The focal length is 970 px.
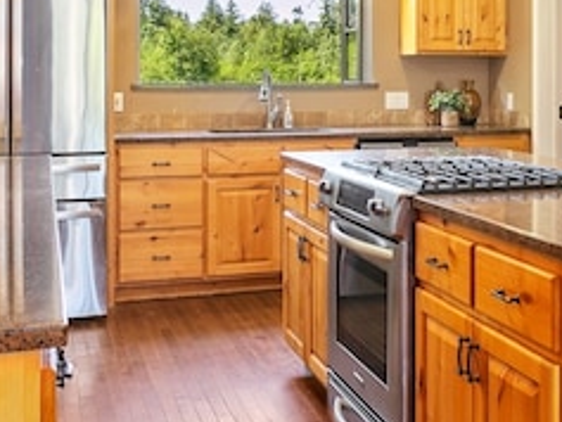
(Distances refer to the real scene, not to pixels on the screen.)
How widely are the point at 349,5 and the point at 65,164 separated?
220 centimetres

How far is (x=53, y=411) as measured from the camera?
4.95 ft

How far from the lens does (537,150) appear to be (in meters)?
5.74

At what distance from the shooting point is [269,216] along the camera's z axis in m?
5.50

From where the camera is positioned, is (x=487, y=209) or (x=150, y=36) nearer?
(x=487, y=209)

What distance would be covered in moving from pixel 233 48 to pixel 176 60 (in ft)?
1.17

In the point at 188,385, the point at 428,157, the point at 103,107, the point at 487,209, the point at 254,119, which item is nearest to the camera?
the point at 487,209

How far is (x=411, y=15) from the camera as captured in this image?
5990mm

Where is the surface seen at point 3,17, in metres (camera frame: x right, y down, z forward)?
(-1.34, -0.96, 4.96)

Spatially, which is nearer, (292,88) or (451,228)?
(451,228)

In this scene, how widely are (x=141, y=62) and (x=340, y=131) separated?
50.4 inches

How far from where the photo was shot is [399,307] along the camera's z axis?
2629 millimetres

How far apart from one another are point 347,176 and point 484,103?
11.8ft

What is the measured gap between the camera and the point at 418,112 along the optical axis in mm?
6300

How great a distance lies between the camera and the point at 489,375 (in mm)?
2151

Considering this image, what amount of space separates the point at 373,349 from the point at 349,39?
3703 millimetres

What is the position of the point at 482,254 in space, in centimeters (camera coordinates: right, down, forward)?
(45, 10, 216)

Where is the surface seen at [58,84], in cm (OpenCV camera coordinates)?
(-109, -64, 502)

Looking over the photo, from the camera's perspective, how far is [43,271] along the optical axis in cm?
170

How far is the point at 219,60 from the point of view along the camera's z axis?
6.07 meters

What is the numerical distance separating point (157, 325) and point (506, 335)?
3096 millimetres

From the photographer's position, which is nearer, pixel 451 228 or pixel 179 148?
pixel 451 228

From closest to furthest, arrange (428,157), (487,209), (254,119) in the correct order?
(487,209) < (428,157) < (254,119)
